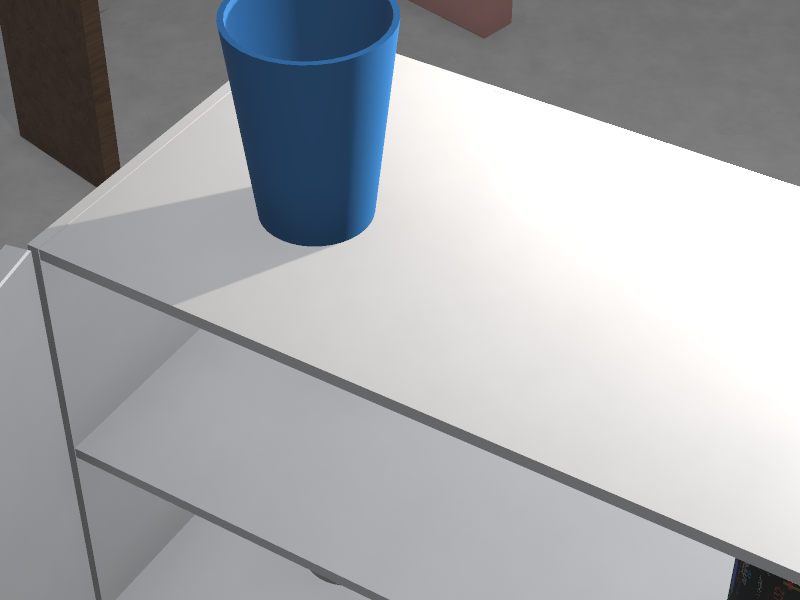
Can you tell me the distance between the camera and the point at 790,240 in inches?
30.99

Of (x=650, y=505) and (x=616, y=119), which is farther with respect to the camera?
(x=616, y=119)

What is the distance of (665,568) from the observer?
808mm

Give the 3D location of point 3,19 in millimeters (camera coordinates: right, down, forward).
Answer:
(-634, -449, 2694)

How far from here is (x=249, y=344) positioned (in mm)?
738

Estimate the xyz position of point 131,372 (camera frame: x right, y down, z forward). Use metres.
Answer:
(-0.142, 0.038, 0.892)

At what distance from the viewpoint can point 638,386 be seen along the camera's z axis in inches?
28.06

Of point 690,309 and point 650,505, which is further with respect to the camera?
point 690,309

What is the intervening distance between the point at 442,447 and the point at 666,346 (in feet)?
0.577

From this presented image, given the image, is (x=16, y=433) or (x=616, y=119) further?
(x=616, y=119)

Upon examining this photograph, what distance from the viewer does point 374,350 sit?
0.730m

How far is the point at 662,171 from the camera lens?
2.716ft

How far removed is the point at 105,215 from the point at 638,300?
0.255 meters

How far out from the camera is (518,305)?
2.468 ft

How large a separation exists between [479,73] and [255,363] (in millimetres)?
2144

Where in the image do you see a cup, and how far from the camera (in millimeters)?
[311,109], 722 millimeters

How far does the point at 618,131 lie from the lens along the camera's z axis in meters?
0.854

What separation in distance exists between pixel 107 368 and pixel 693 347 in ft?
1.022
